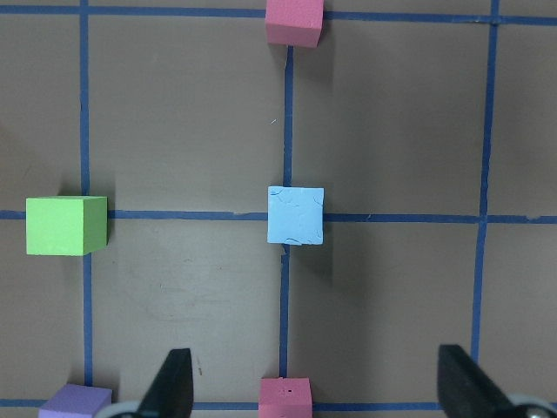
Input: What's the distance to pixel (x=296, y=51) from the camera position?
(A) 0.211 meters (B) 0.317 meters (C) 0.141 meters (D) 0.476 meters
Output: D
Input: What's the distance to pixel (x=262, y=339) from the camera position?
(A) 0.171 meters (B) 0.499 meters (C) 0.292 meters
Output: B
Input: What's the distance to pixel (x=327, y=370) from the camera position?
(A) 0.944 meters (B) 0.503 meters (C) 0.268 meters
Output: B
Input: What's the distance to pixel (x=540, y=129) from the camera position?
(A) 0.487 meters (B) 0.167 meters (C) 0.285 meters (D) 0.830 meters
Output: A
Input: What's the distance to pixel (x=284, y=25) from the camera position?
(A) 0.419 meters (B) 0.299 meters
Output: A
Input: What's the distance to pixel (x=368, y=237) from the camera position?
(A) 0.736 meters (B) 0.492 meters
Output: B
